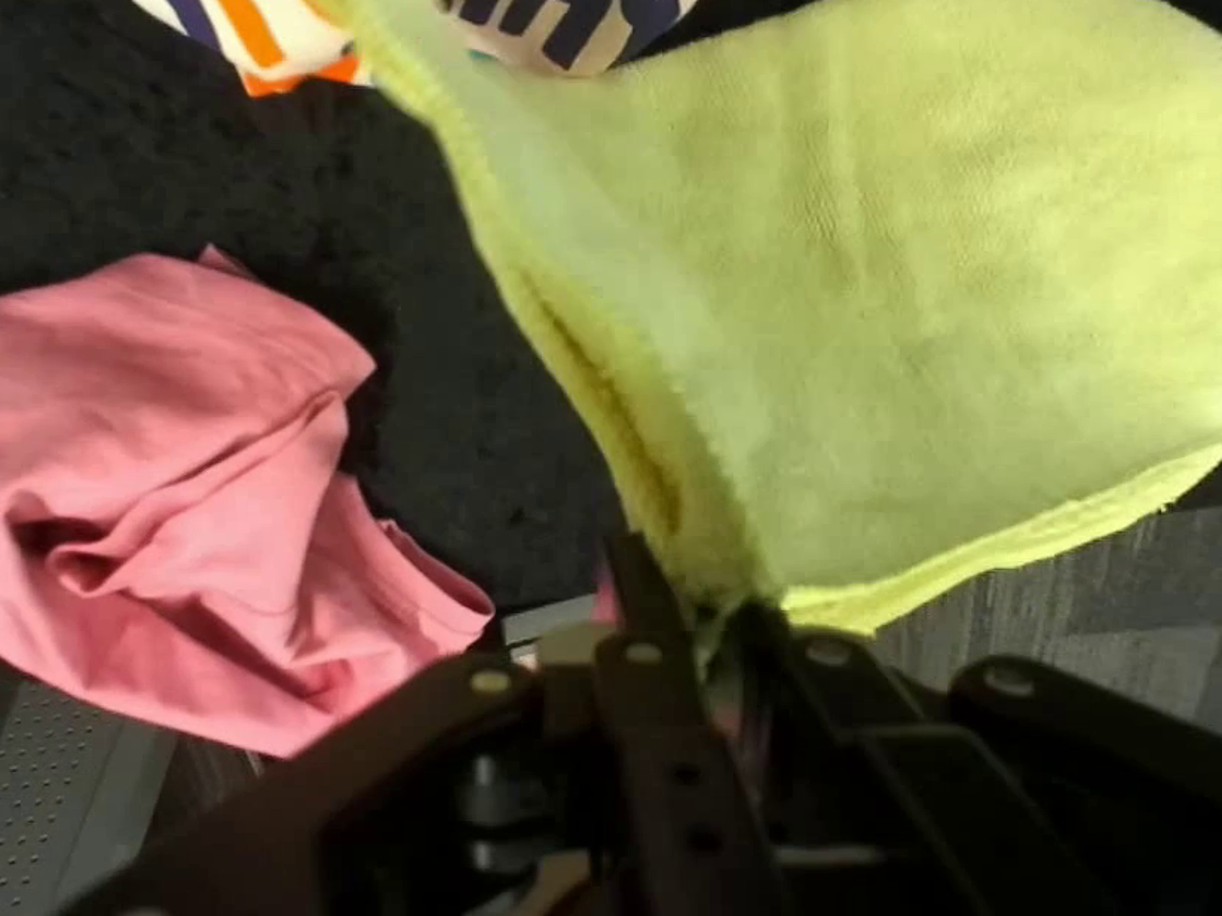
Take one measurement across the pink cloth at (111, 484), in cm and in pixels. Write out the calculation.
Physical span ~ 17.2 cm
Edge pixels: (14, 295), (248, 748)
Span in the image = sqrt((248 - 14)**2 + (748 - 295)**2) = 510 px
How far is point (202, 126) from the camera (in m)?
0.336
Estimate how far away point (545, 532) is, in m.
0.429
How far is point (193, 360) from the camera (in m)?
0.339
